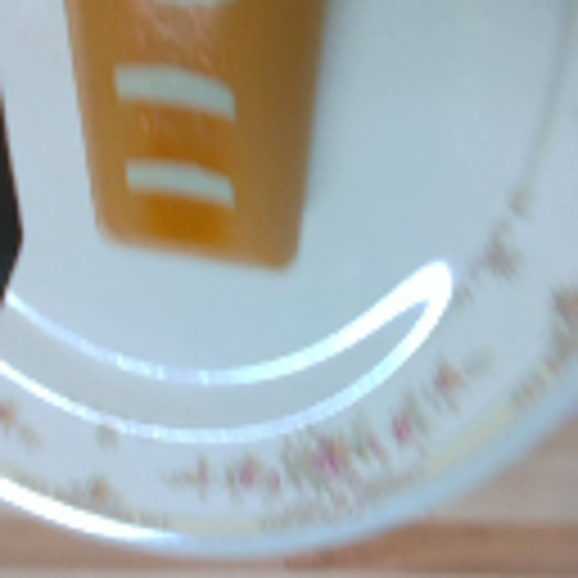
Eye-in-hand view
How far back from the lens is the spot at [526, 508], in mm? Answer in JSON. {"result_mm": 220}
How far back from the lens is the spot at [548, 557], in mm? Answer in JSON. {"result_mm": 233}
How far back from the lens is the spot at [408, 553], in mm? Answer in JSON. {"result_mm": 235}
Not the pixel distance, the real one: how far is the spot at [548, 557] from the spot at [526, 508], in mm? Answer in JSON. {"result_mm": 27}
